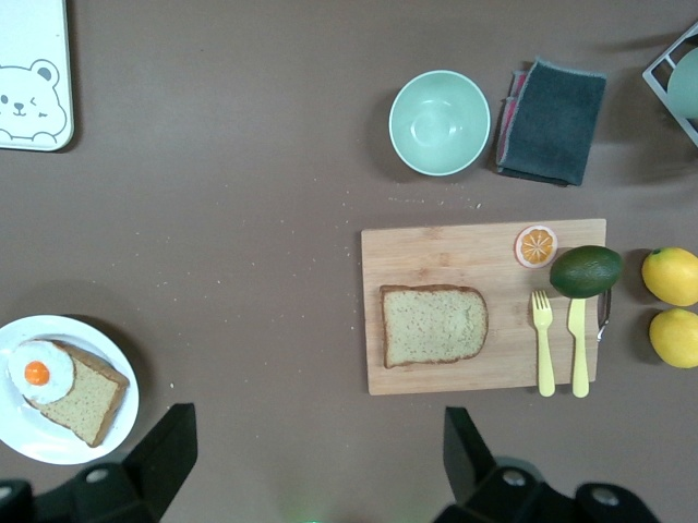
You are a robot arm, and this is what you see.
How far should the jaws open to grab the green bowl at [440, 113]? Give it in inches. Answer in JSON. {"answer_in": 4.7}
